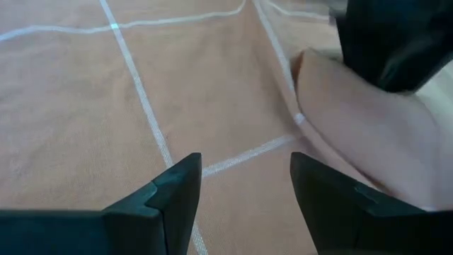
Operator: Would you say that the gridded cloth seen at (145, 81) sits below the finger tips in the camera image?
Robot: no
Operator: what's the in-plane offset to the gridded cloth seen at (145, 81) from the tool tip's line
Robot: left: 83mm, up: 23mm
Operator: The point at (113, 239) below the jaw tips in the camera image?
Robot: yes
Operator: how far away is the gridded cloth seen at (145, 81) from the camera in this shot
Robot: 203mm
